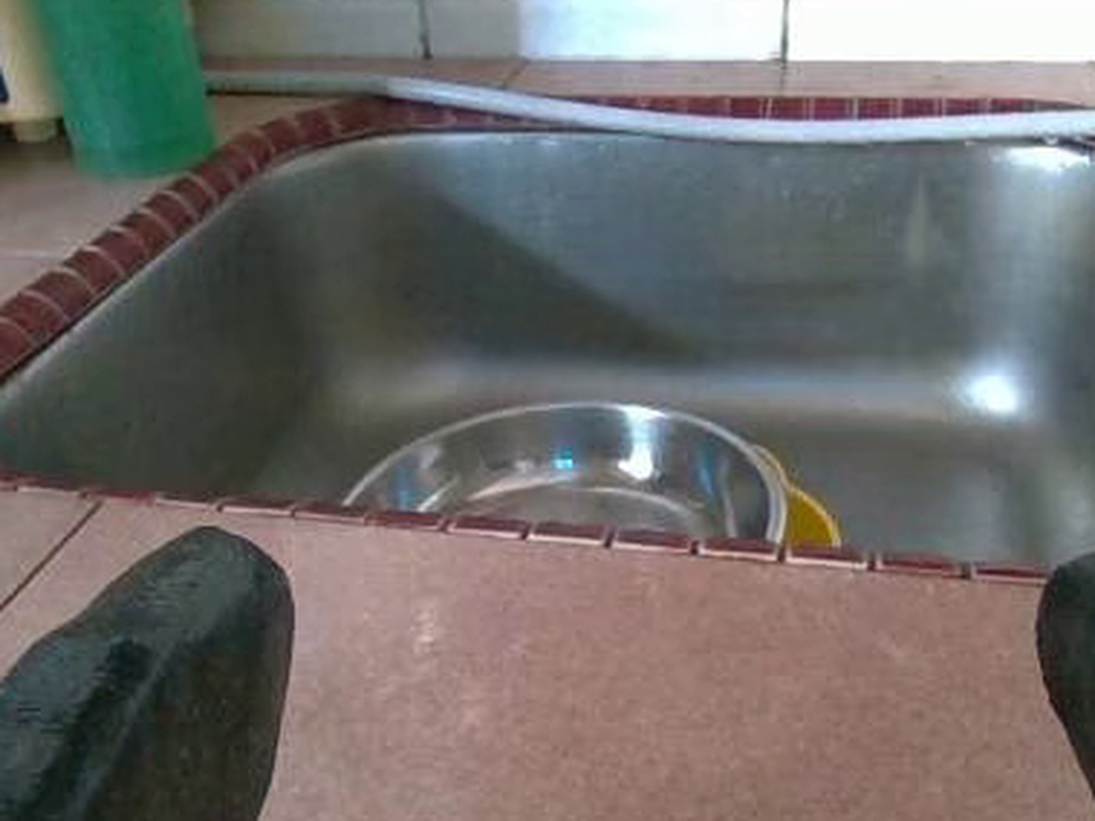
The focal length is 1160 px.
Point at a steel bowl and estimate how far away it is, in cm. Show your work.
Position in the image: (567, 463)
Opposite edges: (399, 448), (787, 487)
Apparent size = √((787 - 399)² + (487 - 448)²) = 390 px
Real size ≈ 15.7 cm
Depth = focal length × real size / apparent size = 1160 × 15.7 / 390 = 46.7 cm
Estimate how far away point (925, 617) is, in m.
0.241
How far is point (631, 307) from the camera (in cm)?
59.6
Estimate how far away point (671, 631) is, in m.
0.243
